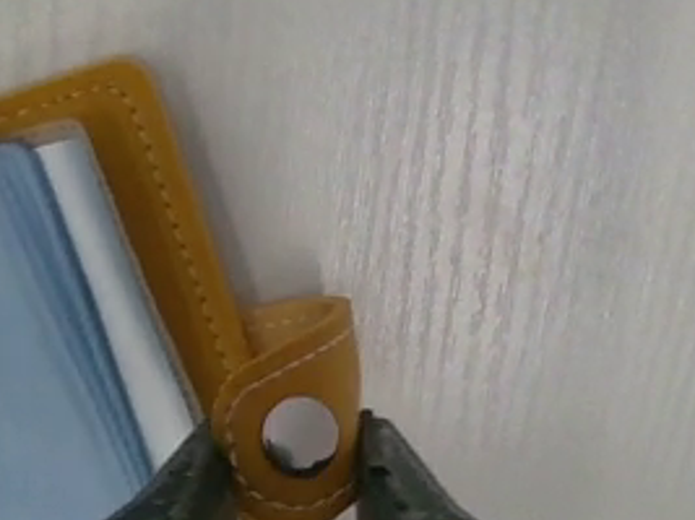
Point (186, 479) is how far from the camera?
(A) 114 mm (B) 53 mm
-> (A)
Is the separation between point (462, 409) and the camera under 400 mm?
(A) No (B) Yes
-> (B)
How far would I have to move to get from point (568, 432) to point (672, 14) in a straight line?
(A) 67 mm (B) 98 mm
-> (A)
